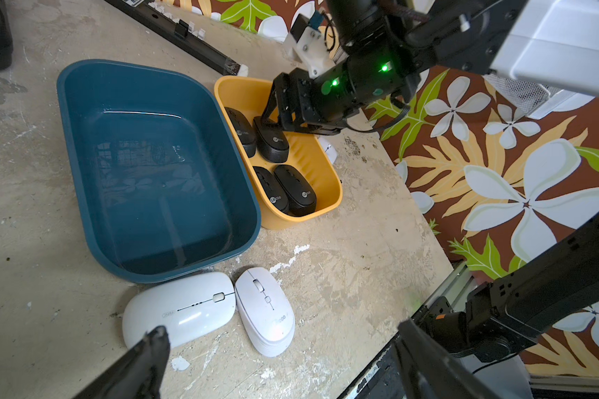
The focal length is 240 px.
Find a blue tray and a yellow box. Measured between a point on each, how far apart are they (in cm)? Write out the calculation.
Blue tray: pixel (168, 204), depth ≈ 29.4 cm
Yellow box: pixel (242, 93), depth ≈ 40.5 cm
Gap across the image ≈ 19.3 cm
Depth gap = 40.5 - 29.4 = 11.1 cm
Distance = sqrt(gap across the image^2 + depth gap^2) = sqrt(19.3^2 + 11.1^2) = 22.3 cm
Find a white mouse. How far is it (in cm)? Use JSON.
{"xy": [189, 304], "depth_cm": 23.4}
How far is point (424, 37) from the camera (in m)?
0.201
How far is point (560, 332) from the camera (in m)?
0.535
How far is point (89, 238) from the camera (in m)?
0.186
